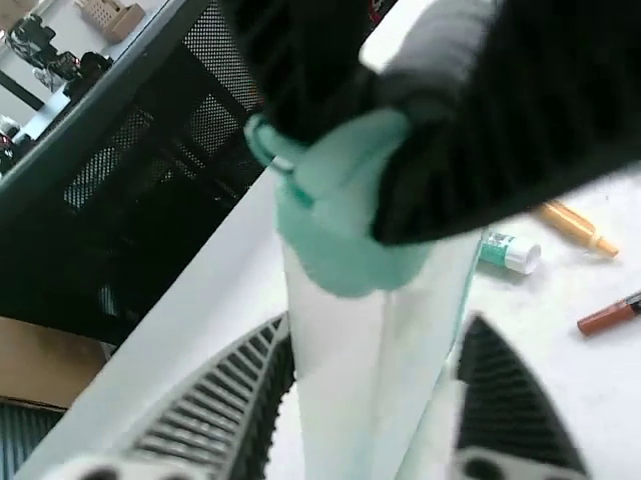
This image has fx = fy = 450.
I'd like to know the distance between the point at column 13, row 429 and the point at column 42, row 308. In cm, please.
59.4
Depth ordering question: the point at column 64, row 94 in front of the point at column 200, row 26 relative to the camera?
No.
From where this photo was taken, how far away is the point at column 13, row 429? In cm, please.
91.9
Does the camera see the point at column 250, row 105 from a shorter distance than the point at column 619, row 198?
No.
